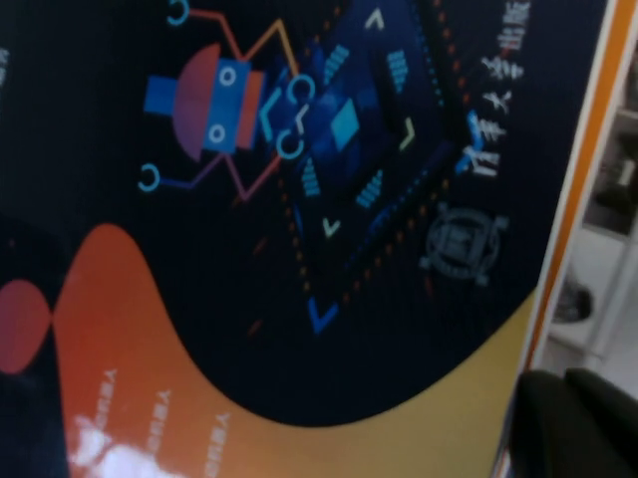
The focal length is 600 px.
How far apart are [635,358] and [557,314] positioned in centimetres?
1.8

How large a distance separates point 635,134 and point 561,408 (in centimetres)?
7.1

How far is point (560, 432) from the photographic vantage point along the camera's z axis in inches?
3.57

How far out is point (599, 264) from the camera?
0.137 m

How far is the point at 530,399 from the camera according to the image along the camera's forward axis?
10.6 centimetres

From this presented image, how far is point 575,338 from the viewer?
0.139 meters

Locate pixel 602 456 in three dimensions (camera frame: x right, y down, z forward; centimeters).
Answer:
(3.9, 2.8, 8.4)

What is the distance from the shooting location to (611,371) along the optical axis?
136 millimetres

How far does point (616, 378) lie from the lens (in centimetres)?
13.5

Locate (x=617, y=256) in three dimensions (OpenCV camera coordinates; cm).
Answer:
(6.7, 0.1, 13.6)

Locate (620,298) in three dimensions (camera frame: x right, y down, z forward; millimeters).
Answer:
(68, 10, 136)

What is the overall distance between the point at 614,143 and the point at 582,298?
3.5 cm

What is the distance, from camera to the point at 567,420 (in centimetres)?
9.3

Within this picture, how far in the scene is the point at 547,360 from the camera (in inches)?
5.53

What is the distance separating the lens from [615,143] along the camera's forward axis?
0.449ft

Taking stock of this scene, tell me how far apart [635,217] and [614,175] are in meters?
0.010
